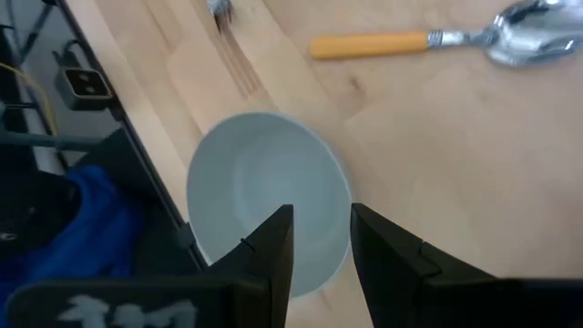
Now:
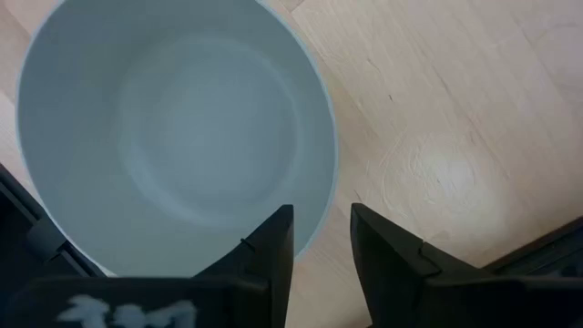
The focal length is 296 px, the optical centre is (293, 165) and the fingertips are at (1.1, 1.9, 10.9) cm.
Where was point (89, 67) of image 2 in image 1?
[227, 152]
